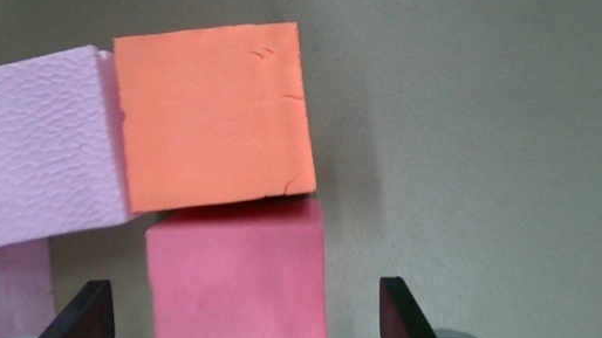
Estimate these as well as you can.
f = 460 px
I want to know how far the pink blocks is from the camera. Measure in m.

0.149

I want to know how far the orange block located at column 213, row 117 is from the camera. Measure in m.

0.151

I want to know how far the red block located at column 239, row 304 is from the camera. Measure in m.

0.142

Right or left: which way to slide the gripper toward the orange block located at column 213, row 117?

left

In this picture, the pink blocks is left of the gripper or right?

left

